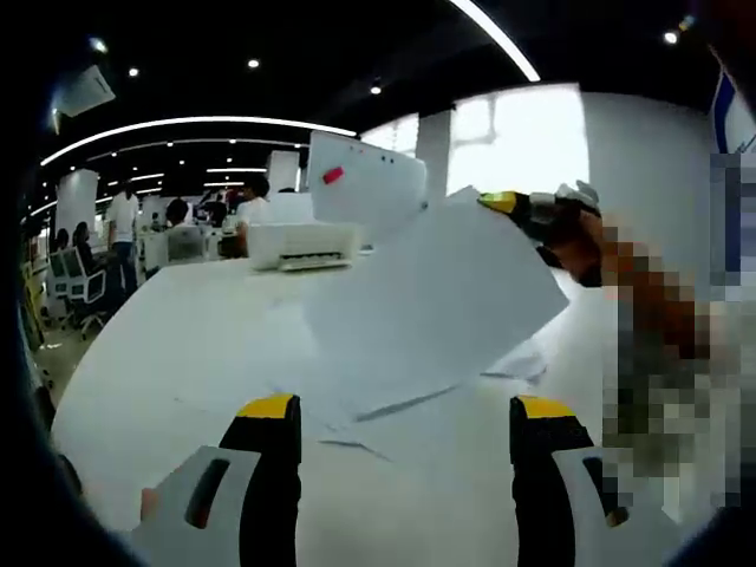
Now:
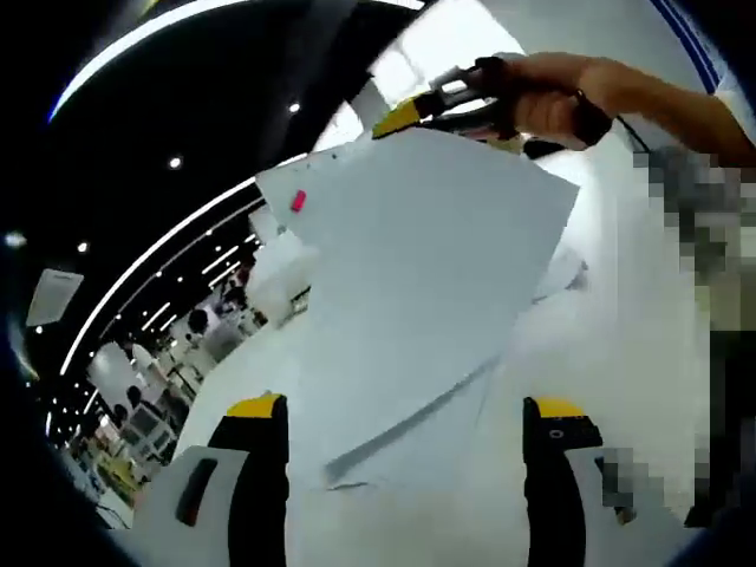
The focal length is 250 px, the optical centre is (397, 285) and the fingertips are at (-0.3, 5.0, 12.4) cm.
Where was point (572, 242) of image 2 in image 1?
[541, 348]
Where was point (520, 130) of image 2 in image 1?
[555, 251]
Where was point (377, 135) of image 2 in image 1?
[482, 201]
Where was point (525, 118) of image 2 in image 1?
[564, 250]
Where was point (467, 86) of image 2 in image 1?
[549, 209]
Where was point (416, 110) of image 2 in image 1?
[514, 205]
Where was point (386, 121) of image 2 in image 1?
[498, 201]
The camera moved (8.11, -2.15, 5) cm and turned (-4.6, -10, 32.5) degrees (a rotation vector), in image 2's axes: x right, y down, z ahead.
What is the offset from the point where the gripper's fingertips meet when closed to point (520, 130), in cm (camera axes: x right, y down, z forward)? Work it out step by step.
In image 1: (555, 251)
Lens distortion: too large to triangulate
Depth by eye ~ 16.0 cm
Right of the camera ~ 10.2 cm
Down from the camera ~ -12.9 cm
Offset = (right, down, depth) - fingertips = (10.2, -12.9, 16.0) - (-0.3, 5.0, 12.4) = (10.5, -17.9, 3.6) cm
Would the fingertips close on that exact spot? no
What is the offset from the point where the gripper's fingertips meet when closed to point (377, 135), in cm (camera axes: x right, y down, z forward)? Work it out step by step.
In image 1: (482, 201)
Lens distortion: too large to triangulate
Depth by eye ~ 18.9 cm
Right of the camera ~ -1.8 cm
Down from the camera ~ -13.0 cm
Offset = (right, down, depth) - fingertips = (-1.8, -13.0, 18.9) - (-0.3, 5.0, 12.4) = (-1.5, -18.0, 6.5) cm
Would the fingertips close on that exact spot? no
